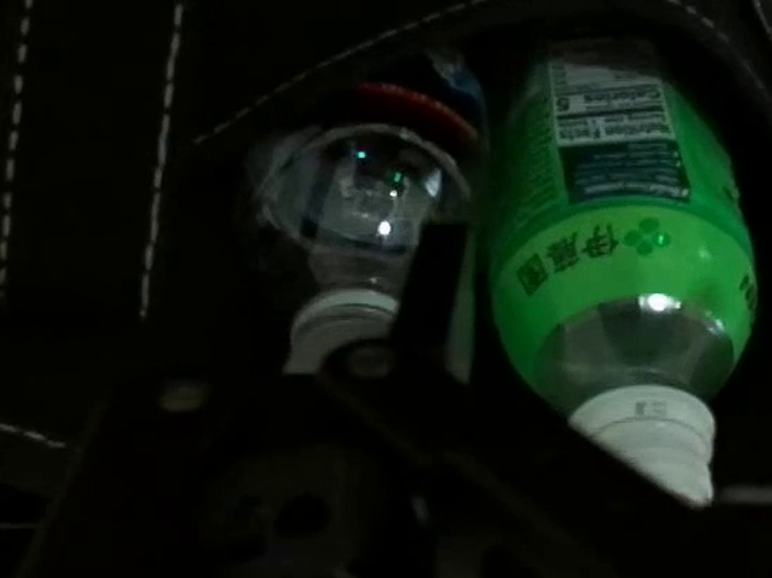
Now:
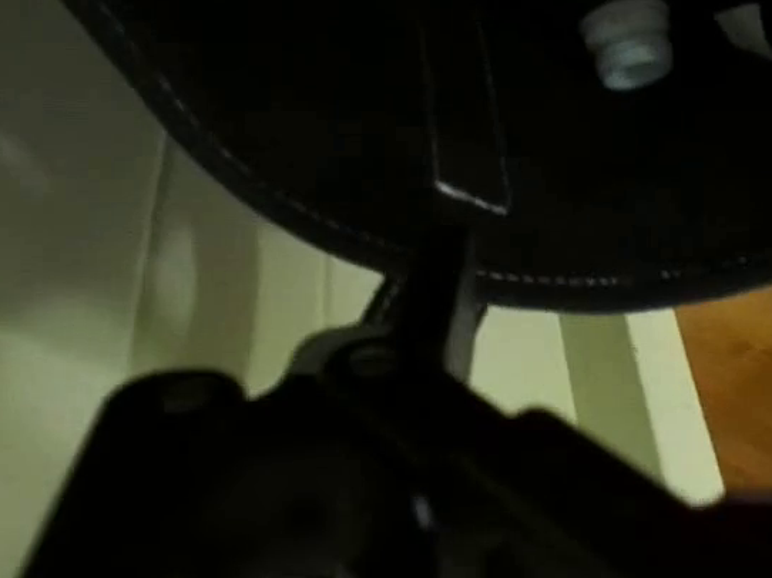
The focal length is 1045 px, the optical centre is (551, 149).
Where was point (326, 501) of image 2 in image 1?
on the gripper
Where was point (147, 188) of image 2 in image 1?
out of view
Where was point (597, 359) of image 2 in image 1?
out of view
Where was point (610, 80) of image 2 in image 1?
out of view
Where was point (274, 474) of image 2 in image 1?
on the gripper
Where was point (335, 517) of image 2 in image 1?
on the gripper
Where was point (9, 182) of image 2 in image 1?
out of view
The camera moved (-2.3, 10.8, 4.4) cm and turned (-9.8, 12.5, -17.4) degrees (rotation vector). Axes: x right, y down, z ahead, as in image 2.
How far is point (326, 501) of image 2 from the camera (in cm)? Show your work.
Same point in image 1: it moves with the camera, so can't triangulate
Depth ≈ 11.4 cm
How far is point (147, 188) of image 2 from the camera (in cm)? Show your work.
Same point in image 1: out of view, so can't triangulate
Depth ≈ 39.0 cm
